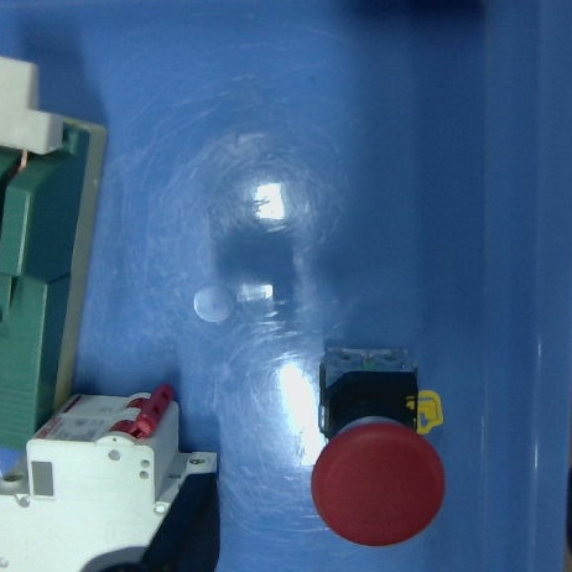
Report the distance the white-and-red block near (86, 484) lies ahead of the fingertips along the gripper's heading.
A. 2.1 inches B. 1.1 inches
B.
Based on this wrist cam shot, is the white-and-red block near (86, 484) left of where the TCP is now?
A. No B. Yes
B.
